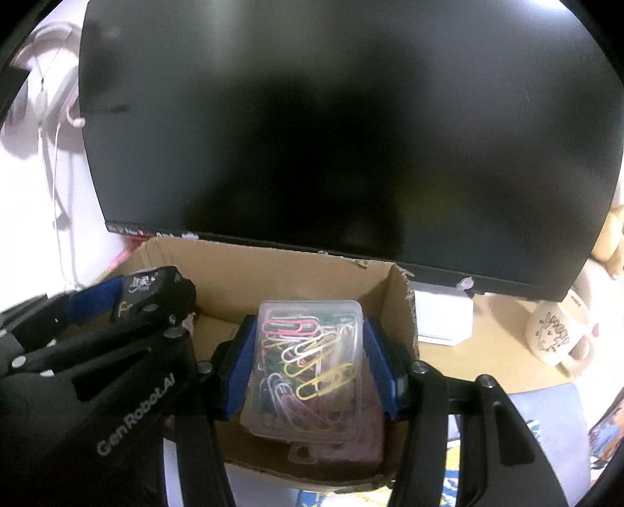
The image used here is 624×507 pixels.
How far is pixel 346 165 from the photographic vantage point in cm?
17.5

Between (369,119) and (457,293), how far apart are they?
0.691 feet

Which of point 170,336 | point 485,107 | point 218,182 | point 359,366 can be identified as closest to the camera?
point 170,336

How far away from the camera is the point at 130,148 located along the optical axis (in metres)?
0.19

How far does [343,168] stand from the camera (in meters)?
0.18

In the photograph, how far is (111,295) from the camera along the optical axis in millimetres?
93

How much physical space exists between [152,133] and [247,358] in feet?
0.74

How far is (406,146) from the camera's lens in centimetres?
15.6

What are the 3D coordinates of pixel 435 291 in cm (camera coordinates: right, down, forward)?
(13.9, 3.5, 24.3)

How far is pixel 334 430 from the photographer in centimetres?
8.4

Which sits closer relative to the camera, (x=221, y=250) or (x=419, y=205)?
(x=419, y=205)

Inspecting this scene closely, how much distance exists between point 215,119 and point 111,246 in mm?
359

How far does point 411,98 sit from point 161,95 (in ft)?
0.70

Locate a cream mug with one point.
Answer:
[558, 335]

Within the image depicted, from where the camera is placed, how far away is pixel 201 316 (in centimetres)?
26.2

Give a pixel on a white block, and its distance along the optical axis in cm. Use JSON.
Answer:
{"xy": [445, 320], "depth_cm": 25.4}

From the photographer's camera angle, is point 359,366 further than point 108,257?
No

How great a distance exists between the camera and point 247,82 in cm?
14.3

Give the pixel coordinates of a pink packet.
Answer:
(371, 437)

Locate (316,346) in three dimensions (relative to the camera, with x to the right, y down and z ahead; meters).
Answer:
(0.002, 0.040, 0.104)
